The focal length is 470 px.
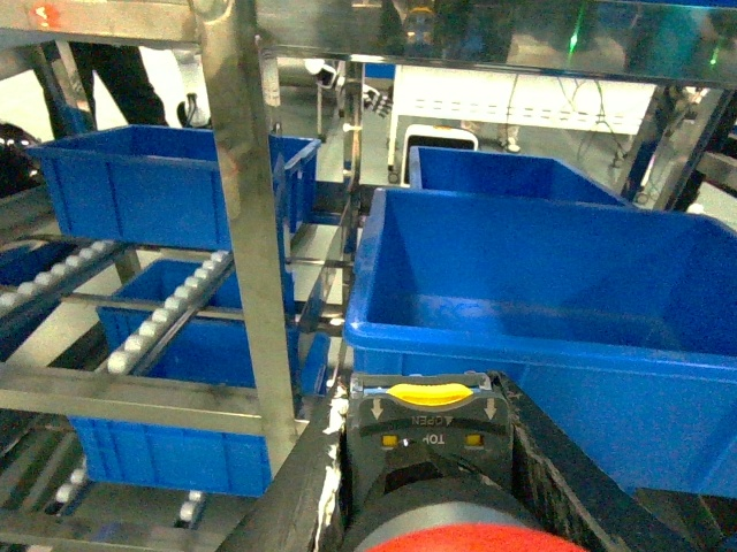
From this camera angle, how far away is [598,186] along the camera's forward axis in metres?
0.843

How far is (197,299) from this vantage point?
30.11 inches

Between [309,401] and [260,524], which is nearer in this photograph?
[260,524]

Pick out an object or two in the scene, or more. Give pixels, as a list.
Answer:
- red button (443, 541)

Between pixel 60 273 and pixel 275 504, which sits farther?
pixel 60 273

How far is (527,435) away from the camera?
0.074 m

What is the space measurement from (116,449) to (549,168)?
1.083 metres

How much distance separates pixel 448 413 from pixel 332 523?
0.026 meters

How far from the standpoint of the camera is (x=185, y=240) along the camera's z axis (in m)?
0.891

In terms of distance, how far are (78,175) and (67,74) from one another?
392 millimetres

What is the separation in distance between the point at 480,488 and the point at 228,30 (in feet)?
0.966

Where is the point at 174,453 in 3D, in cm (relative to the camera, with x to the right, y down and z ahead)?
(-36.1, 29.6, 81.6)

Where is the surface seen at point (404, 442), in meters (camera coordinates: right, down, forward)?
(0.004, 0.026, 0.078)

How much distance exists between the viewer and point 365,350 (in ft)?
1.206

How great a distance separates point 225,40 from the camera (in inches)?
10.99

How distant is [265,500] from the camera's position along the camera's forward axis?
0.064m

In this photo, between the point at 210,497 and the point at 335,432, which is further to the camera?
the point at 210,497

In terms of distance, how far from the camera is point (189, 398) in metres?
0.531
